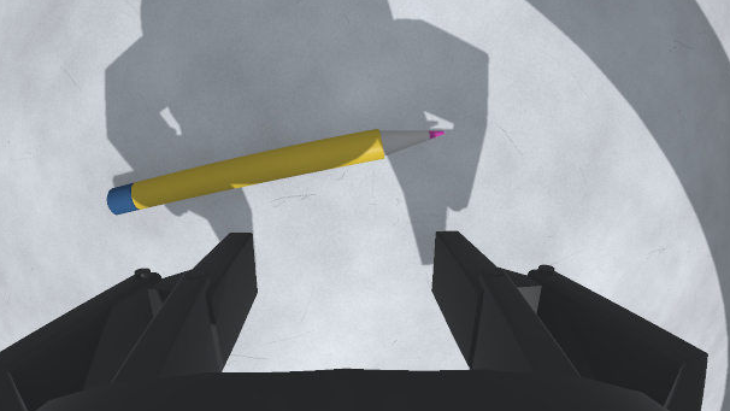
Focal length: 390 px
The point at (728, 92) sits 14 cm from the camera.
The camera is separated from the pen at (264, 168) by 13 cm.
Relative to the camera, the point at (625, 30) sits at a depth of 13 cm.
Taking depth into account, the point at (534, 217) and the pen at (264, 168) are 11 cm apart.
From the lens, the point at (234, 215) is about 14 cm away.
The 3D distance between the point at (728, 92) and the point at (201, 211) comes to 27 cm.
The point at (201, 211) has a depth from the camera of 14 cm.
